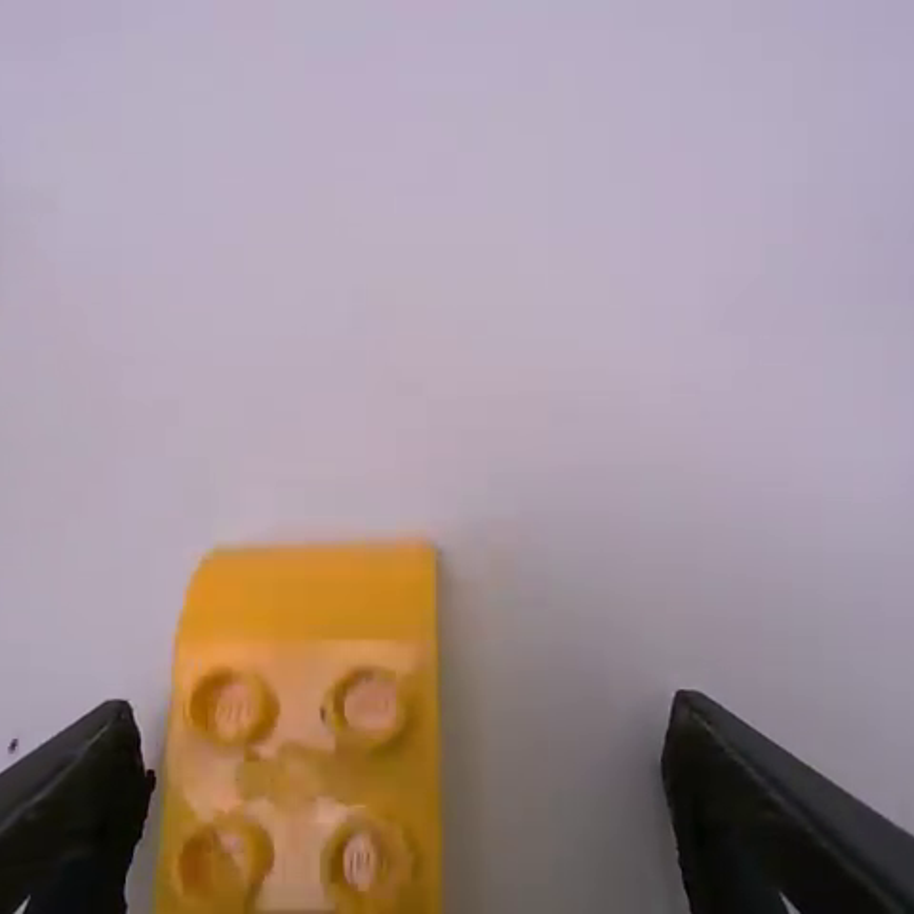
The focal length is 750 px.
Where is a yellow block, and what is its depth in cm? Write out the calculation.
Pixel: (301, 756)
Endpoints: (168, 728), (438, 728)
Apparent size = 438 − 168 = 270 px
Real size ≈ 3.1 cm
Depth = focal length × real size / apparent size = 750 × 3.1 / 270 = 8.6 cm
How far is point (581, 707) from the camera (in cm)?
10.3
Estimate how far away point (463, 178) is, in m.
0.14
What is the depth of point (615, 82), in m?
0.14
